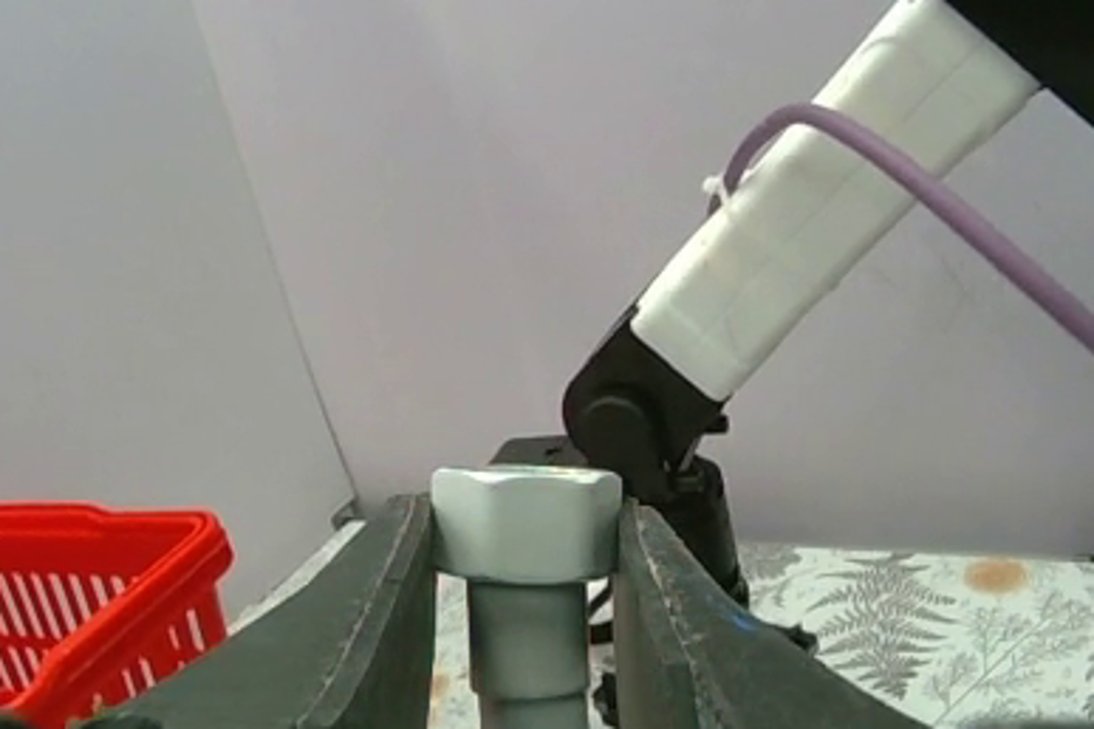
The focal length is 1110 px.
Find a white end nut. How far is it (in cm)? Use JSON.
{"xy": [515, 524], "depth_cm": 13.2}
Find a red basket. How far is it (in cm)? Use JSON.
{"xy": [32, 608], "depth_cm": 62.2}
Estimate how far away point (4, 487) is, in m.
0.787
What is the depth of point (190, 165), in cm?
93.2
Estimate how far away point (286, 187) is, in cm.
96.7
